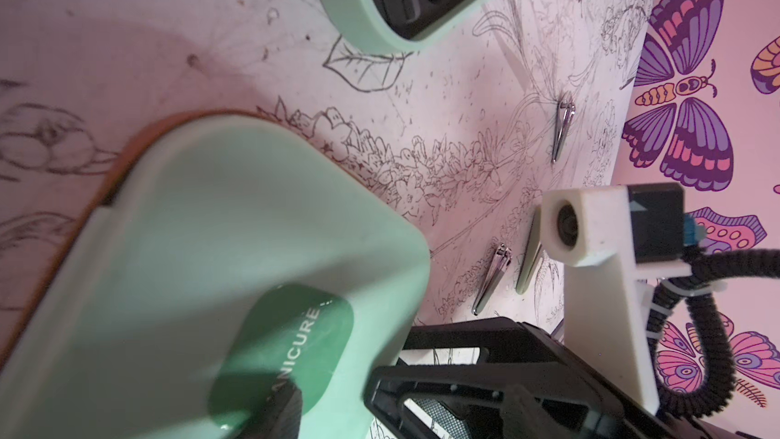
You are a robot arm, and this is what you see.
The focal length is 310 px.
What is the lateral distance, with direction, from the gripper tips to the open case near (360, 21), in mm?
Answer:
Left: 13 millimetres.
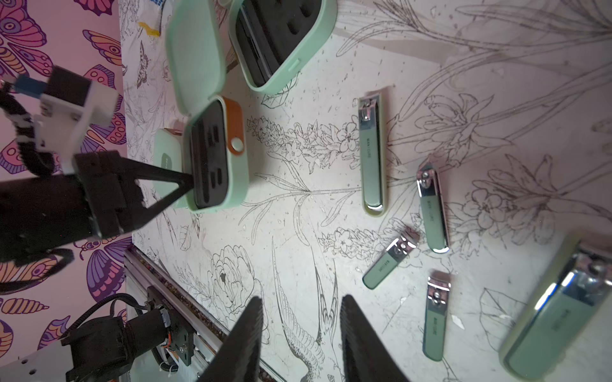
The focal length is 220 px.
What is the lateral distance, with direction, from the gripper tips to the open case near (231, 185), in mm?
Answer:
Left: 68 millimetres.
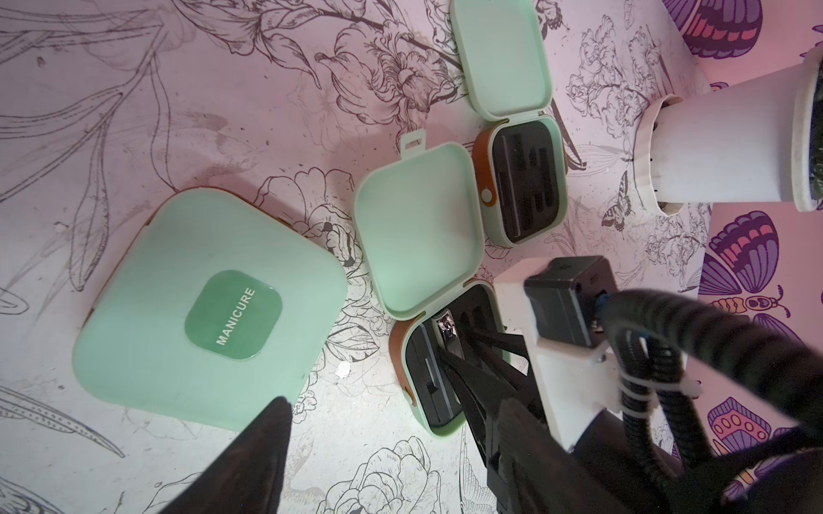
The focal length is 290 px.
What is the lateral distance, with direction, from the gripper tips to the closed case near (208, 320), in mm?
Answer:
Left: 96 millimetres.
